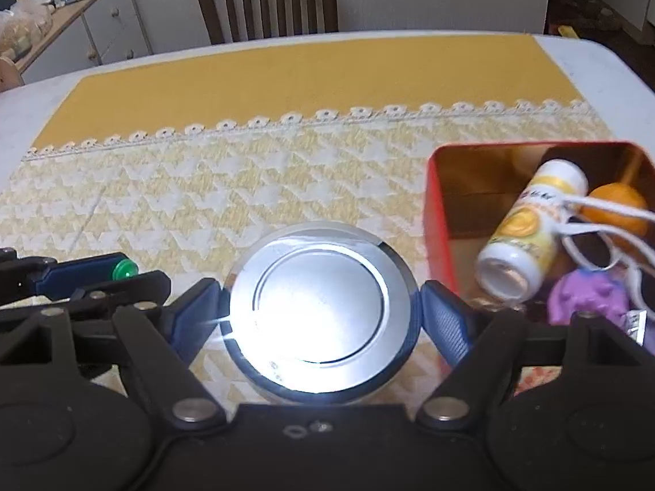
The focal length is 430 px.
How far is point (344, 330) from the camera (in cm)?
12.7
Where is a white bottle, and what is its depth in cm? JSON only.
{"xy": [517, 258], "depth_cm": 22.8}
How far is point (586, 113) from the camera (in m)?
0.393
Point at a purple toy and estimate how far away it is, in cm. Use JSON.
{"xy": [599, 294], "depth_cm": 19.7}
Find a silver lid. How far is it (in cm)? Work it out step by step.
Pixel: (320, 296)
Endpoints: (229, 315), (410, 300)
Size in pixels = √((410 − 229)² + (315 − 300)²) = 182 px
True size ≈ 5.8 cm
Depth = focal length × true size / size in pixels = 430 × 5.8 / 182 = 13.7 cm
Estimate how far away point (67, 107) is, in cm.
52.3
